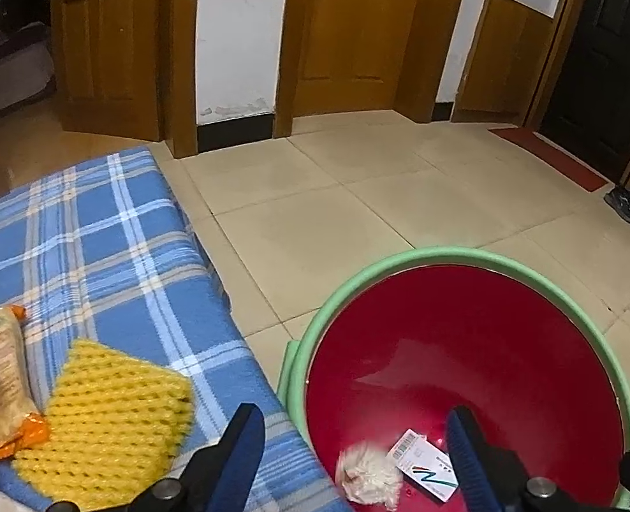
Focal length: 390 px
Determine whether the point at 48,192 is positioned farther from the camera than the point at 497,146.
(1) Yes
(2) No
(2) No
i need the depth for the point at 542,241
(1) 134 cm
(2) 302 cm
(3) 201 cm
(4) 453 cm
(1) 134 cm
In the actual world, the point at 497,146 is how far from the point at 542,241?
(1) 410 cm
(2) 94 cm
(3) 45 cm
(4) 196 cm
(2) 94 cm
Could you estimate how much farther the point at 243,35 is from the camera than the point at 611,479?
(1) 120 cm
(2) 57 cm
(1) 120 cm
